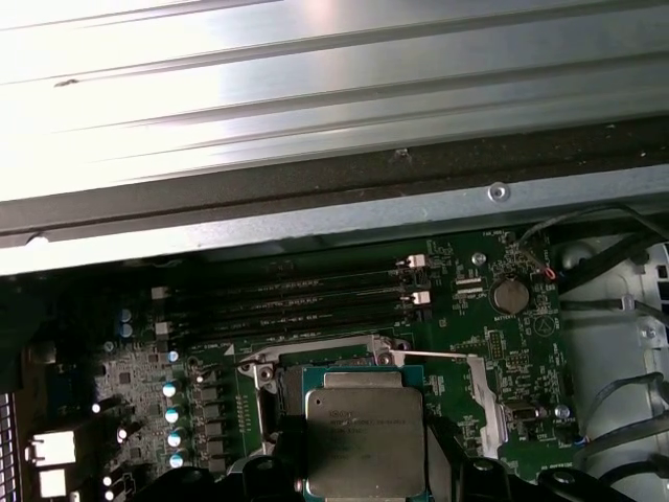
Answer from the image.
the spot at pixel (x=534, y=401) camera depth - 23.6cm
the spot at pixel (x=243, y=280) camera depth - 25.0cm
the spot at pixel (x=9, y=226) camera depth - 10.2cm
